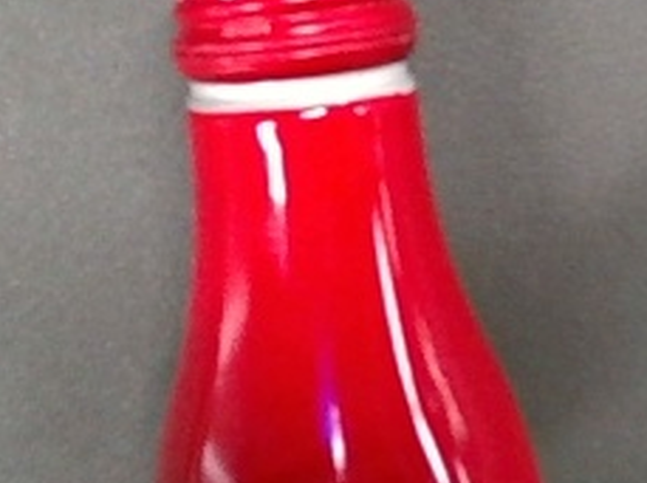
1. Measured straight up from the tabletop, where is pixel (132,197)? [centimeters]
0.0 centimetres
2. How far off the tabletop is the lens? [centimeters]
15.4 centimetres
